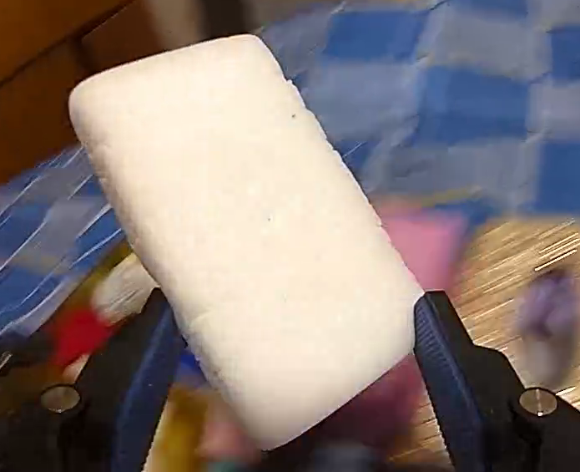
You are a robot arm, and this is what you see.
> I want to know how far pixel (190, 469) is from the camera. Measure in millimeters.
The depth is 327 millimeters.
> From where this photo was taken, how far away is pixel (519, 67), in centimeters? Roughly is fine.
Somewhere near 66 centimeters.
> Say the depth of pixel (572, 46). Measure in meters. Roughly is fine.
Somewhere near 0.66 meters.
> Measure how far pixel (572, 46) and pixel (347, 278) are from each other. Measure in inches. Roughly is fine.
Approximately 29 inches.
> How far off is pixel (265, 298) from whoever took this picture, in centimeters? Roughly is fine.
Looks like 11 centimeters.
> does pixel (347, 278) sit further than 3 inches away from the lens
yes
